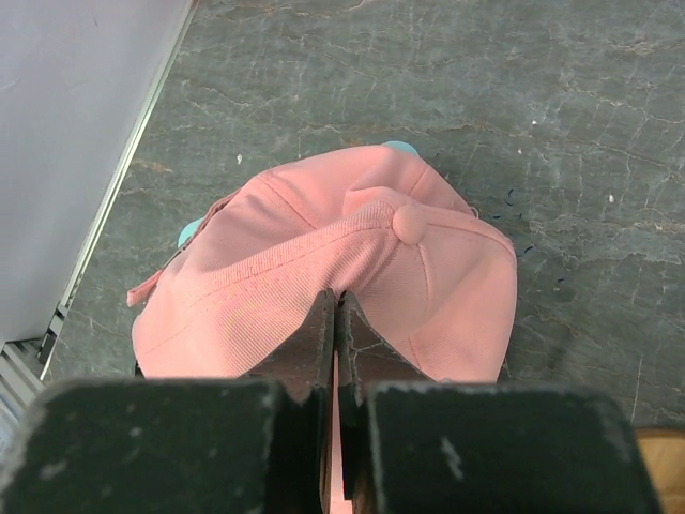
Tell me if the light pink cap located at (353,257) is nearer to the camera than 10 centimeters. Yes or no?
no
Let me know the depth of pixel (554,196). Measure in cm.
31.0
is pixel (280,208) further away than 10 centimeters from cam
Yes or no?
yes
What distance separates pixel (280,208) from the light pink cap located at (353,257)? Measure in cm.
6.7
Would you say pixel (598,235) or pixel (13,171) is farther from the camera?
pixel (13,171)
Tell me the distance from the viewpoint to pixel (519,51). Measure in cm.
32.7
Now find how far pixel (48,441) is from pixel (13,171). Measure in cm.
56.7
